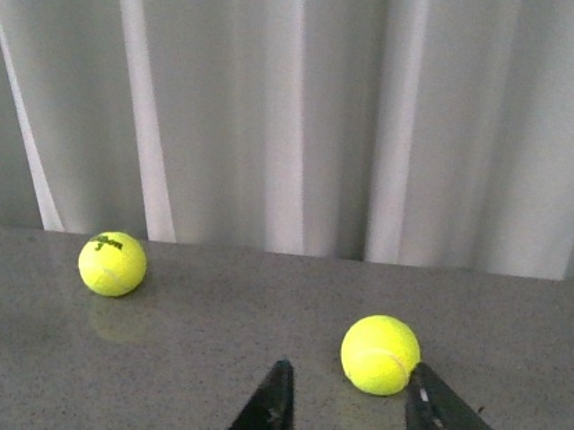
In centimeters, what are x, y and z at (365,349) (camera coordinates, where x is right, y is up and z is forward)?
(6.5, -11.1, 44.7)

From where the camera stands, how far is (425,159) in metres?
0.604

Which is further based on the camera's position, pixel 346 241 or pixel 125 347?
pixel 346 241

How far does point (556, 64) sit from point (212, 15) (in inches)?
13.88

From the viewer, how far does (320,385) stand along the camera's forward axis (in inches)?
18.94

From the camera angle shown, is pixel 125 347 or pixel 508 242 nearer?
pixel 125 347

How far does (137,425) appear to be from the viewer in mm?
437

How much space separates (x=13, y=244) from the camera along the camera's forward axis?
69.6 centimetres

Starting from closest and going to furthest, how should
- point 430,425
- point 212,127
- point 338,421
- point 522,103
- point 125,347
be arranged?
point 430,425 < point 338,421 < point 125,347 < point 522,103 < point 212,127

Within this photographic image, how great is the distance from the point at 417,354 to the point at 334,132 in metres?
0.269

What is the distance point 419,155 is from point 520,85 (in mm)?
125

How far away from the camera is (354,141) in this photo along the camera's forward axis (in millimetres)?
636

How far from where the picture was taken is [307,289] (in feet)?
2.031

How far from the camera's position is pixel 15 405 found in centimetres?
45.5

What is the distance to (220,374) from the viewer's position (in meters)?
0.493

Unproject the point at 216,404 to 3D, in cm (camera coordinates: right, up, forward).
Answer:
(-6.0, -16.2, 45.9)

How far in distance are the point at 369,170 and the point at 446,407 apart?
1.904 ft

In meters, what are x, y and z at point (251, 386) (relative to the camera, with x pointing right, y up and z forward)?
(-0.032, -0.152, 0.478)

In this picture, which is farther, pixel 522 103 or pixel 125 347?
pixel 522 103

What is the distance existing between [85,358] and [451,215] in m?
0.435

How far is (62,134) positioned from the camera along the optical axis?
66.6 cm

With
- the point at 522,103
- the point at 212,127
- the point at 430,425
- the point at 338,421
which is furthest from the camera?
the point at 212,127

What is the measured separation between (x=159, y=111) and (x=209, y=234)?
17.9cm
